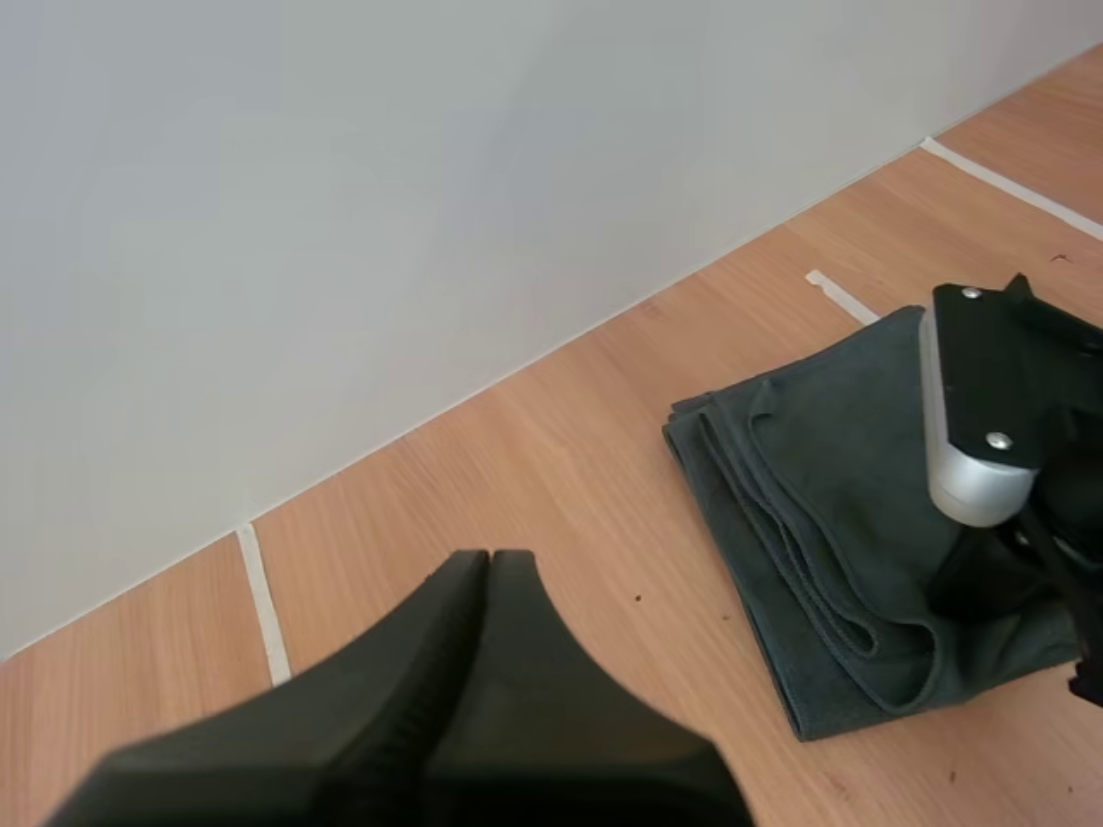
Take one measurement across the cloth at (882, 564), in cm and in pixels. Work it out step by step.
True size: about 20.3 cm
Edge pixels: (795, 364), (944, 704)
Apparent size = sqrt((944 - 795)^2 + (704 - 364)^2) = 371 px
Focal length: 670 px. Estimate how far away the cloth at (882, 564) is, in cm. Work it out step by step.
Distance = focal length * true size / apparent size = 670 * 20.3 / 371 = 36.7 cm
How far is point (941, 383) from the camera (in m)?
0.236
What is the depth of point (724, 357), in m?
0.465
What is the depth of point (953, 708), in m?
0.312
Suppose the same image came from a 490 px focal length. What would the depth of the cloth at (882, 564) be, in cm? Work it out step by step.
Distance = focal length * true size / apparent size = 490 * 20.3 / 371 = 26.8 cm
